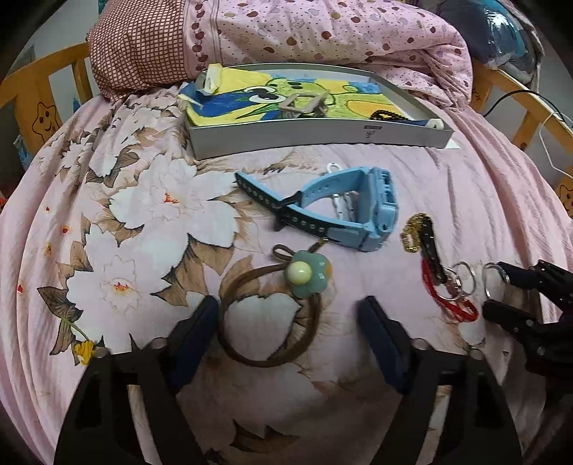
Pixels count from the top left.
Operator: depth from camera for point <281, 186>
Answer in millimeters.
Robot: 163
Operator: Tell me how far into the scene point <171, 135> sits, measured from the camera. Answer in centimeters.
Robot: 18.7
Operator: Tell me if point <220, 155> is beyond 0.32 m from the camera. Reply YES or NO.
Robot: NO
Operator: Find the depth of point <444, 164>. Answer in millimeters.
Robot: 218
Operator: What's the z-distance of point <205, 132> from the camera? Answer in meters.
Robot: 0.161
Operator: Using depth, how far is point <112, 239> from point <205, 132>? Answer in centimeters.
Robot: 11.4
